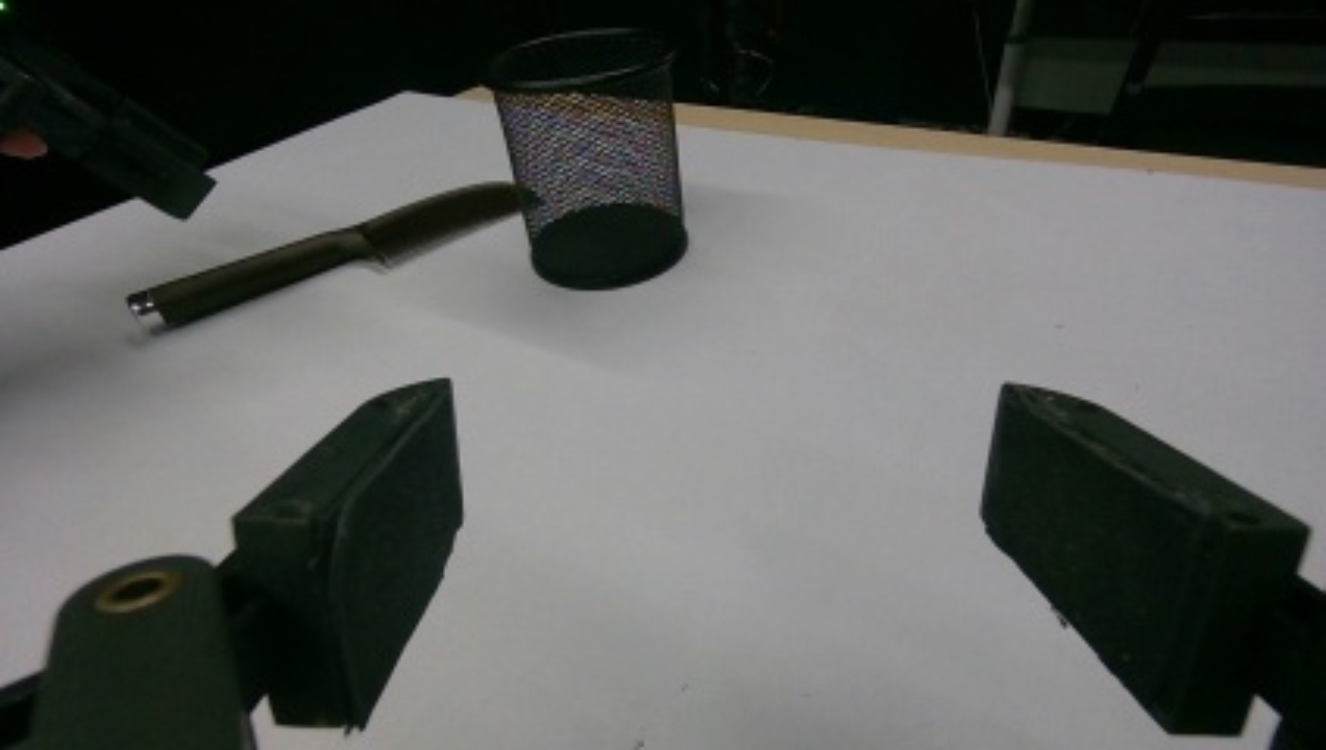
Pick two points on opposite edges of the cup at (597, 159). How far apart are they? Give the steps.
Real size: about 7.5 cm
Edges: (510, 165), (675, 154)
Apparent size = sqrt((675 - 510)^2 + (165 - 154)^2) = 165 px
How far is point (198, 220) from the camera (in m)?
0.445
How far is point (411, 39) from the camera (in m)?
1.467
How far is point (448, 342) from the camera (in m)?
0.309
